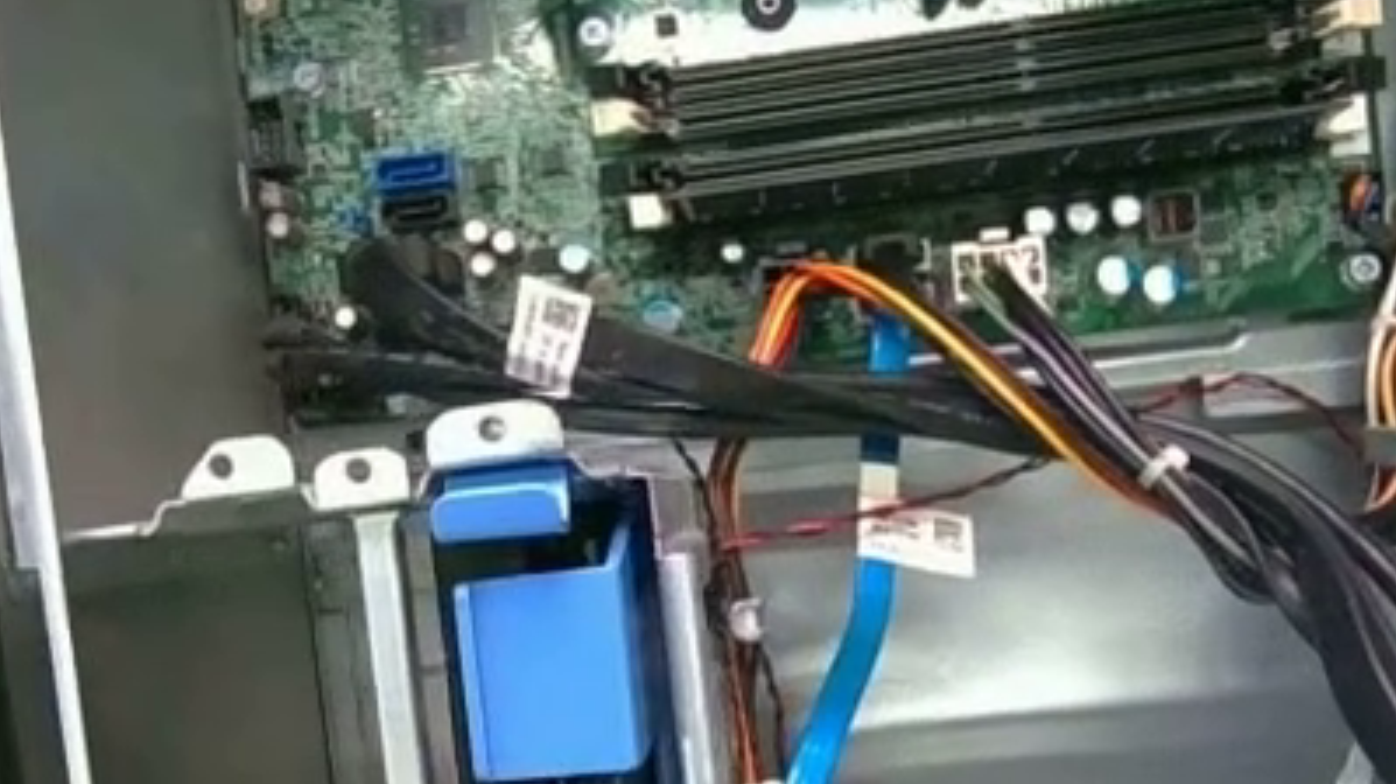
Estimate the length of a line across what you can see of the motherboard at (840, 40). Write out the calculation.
True size ≈ 24.5 cm
Endpoints: (243, 40), (1369, 40)
Size in pixels = 1369 − 243 = 1126 px
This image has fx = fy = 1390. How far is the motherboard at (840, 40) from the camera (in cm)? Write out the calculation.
Depth = focal length × true size / size in pixels = 1390 × 24.5 / 1126 = 30.2 cm
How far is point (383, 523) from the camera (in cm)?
18.3
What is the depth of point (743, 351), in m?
0.31
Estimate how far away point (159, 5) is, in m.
0.27
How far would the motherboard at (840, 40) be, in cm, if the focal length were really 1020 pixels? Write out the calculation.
Depth = focal length × true size / size in pixels = 1020 × 24.5 / 1126 = 22.2 cm
